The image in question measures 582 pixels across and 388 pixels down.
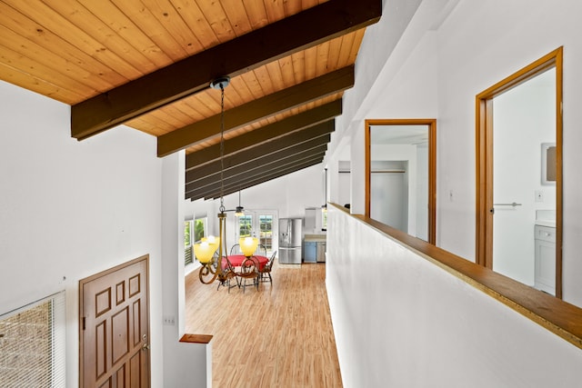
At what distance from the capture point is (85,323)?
2.42 meters

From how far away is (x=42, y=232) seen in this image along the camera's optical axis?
2.01 meters

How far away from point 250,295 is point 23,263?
223 inches

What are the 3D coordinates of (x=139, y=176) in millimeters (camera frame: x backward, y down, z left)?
(-3176, -176, 1541)

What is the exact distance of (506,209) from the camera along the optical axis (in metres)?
2.45

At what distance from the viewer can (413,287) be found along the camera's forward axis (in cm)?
115

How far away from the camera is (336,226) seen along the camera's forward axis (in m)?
4.99

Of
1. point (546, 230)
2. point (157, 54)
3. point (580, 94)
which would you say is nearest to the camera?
point (580, 94)

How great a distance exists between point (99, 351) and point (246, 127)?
281 centimetres

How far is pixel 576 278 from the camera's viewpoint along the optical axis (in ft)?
4.17

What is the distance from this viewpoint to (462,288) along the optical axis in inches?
30.7

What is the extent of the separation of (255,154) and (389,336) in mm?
3968

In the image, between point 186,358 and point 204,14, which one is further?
point 186,358

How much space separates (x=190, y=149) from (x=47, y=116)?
2415 mm

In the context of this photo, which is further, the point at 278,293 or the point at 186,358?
the point at 278,293

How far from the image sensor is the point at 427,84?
3.03 metres

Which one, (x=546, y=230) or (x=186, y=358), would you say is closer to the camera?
(x=546, y=230)

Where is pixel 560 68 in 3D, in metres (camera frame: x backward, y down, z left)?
(-1.35, -0.54, -1.17)

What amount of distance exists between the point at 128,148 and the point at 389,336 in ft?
8.98

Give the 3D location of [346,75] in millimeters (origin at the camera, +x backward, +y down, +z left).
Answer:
(-2758, -1045, -486)

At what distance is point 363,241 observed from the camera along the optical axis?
223cm

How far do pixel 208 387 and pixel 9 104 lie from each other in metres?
3.42

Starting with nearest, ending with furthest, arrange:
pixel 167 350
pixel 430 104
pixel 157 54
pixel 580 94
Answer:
pixel 580 94 < pixel 157 54 < pixel 430 104 < pixel 167 350
